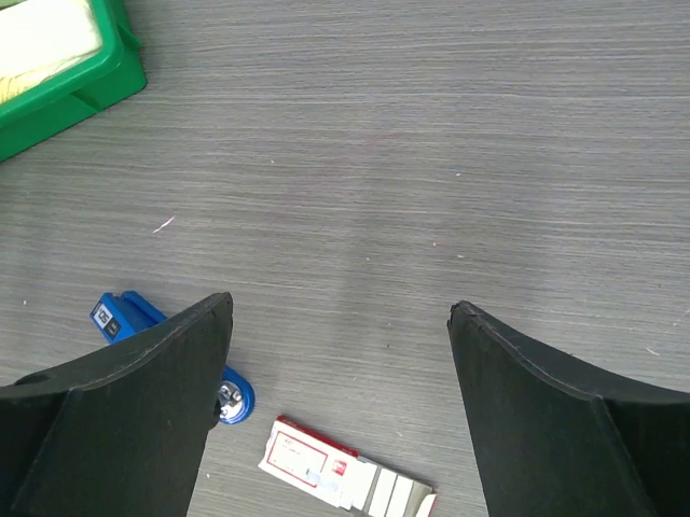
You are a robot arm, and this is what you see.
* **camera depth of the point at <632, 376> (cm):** 28.9
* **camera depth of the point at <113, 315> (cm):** 32.8
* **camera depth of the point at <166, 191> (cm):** 37.8
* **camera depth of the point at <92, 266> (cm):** 38.3
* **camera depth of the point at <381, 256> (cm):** 33.3
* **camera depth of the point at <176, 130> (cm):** 38.4
